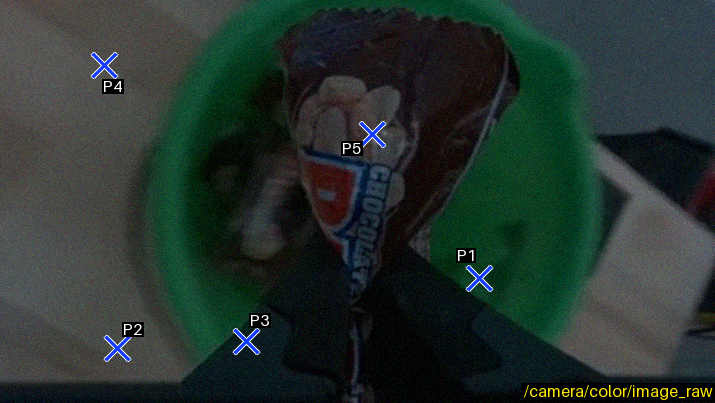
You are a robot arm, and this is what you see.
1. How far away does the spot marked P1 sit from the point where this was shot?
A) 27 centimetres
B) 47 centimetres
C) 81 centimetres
A
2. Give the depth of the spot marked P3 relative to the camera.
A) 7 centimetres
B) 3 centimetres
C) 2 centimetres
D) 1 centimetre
A
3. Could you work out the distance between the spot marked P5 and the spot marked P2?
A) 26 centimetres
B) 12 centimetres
A
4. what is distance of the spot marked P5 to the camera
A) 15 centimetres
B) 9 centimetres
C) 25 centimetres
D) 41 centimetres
B
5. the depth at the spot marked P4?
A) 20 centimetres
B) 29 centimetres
B
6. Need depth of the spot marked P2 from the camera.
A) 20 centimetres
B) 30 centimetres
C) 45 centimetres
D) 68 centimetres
B
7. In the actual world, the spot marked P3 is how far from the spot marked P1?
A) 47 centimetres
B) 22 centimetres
B
